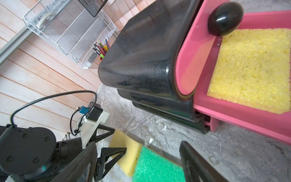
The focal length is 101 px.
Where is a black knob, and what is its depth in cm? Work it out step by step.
Pixel: (225, 19)
Opposite edges: (216, 7), (233, 30)
Apparent size = sqrt((233 - 216)**2 + (30 - 7)**2) = 29 px
True size ~ 3.0 cm
Depth = focal length * true size / apparent size = 101 * 3.0 / 29 = 10.4 cm
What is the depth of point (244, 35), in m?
0.164
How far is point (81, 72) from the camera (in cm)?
68.4
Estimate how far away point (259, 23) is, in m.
0.162
